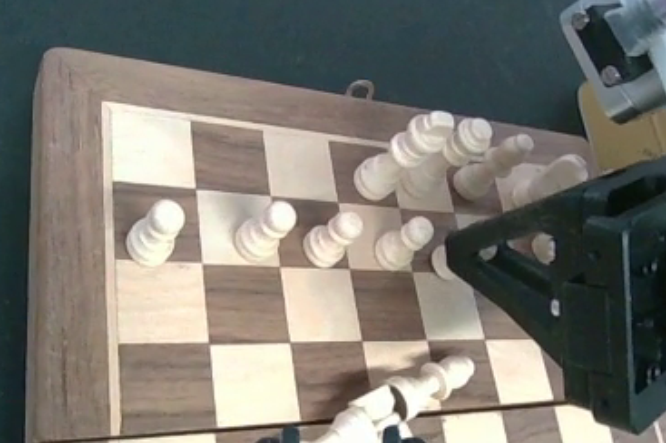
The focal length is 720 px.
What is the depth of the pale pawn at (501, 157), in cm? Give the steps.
True size: about 4.3 cm
Edges: (458, 193), (529, 136)
Size in the image = sqrt((529 - 458)^2 + (193 - 136)^2) = 91 px
Depth = focal length * true size / size in the image = 720 * 4.3 / 91 = 34.0 cm
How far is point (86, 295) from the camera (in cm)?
23.0
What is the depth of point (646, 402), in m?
0.206
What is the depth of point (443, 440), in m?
0.273
